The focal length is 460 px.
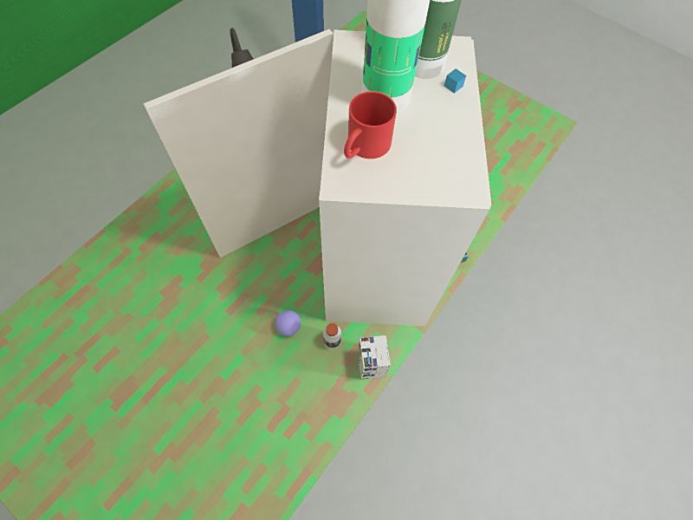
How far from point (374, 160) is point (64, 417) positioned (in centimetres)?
98.6

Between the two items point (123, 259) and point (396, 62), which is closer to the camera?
point (396, 62)

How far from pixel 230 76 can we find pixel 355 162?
302 mm

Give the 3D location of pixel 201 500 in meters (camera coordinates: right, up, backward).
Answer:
(-0.331, -0.549, -1.051)

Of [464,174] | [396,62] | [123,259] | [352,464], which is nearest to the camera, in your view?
[396,62]

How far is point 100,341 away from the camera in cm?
120.9

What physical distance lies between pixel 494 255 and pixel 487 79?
96.4 centimetres

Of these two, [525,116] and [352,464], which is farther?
[352,464]

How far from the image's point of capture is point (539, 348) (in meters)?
2.142

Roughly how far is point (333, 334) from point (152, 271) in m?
0.567

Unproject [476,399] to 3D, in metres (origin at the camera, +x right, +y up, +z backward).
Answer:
(0.576, -0.614, -2.034)

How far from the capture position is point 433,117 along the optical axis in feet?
2.651

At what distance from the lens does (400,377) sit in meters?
2.069

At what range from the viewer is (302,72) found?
937 mm

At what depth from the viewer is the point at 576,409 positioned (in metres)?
2.023

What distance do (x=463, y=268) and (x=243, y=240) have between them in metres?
0.638

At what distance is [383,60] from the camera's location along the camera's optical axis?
708 mm

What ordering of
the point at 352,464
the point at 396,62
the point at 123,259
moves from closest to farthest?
the point at 396,62 → the point at 123,259 → the point at 352,464

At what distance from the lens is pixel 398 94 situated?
2.527ft

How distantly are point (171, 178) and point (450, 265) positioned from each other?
961 millimetres

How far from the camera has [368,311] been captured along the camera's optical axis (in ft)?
3.826

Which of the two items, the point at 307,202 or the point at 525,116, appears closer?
the point at 307,202

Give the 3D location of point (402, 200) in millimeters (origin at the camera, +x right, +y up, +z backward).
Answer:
(88, 94, -728)
